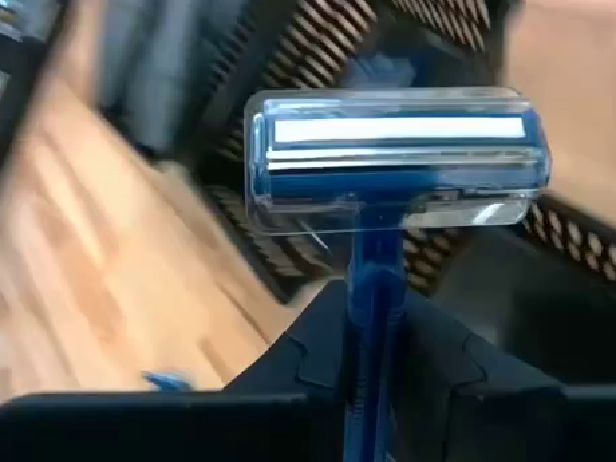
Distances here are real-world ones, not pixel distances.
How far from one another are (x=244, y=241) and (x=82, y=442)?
178 mm

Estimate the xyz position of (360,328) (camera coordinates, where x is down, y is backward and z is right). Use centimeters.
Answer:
(1.8, -8.2, 1.0)

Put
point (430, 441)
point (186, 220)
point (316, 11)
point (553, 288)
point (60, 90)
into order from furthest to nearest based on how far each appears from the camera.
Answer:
point (60, 90) > point (186, 220) > point (316, 11) > point (553, 288) > point (430, 441)

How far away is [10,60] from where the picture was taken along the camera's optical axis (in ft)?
1.592

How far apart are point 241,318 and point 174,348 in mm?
68

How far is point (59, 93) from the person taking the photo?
1.561ft

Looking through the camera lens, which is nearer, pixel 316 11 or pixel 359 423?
pixel 359 423

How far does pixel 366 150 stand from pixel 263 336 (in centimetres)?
21.3

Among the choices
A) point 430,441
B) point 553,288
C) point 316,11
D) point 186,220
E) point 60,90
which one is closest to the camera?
point 430,441

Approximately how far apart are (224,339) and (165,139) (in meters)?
0.129

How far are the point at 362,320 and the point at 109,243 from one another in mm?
350

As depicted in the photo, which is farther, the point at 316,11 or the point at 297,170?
the point at 316,11

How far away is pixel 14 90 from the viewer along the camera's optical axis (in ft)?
1.637

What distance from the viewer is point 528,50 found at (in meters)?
0.194

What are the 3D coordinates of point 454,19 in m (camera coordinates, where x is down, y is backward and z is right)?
(-0.104, -0.209, 0.072)

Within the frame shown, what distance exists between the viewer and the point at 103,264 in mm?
382

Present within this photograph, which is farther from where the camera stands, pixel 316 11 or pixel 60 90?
pixel 60 90

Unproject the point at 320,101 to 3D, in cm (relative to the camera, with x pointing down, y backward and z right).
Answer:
(-2.3, -7.7, 0.2)

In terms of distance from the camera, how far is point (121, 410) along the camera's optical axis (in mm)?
35

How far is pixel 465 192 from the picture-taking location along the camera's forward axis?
72 mm

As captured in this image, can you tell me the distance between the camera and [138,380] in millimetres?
333

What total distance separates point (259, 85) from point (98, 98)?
0.365 ft

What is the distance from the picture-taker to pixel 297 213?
2.90 inches
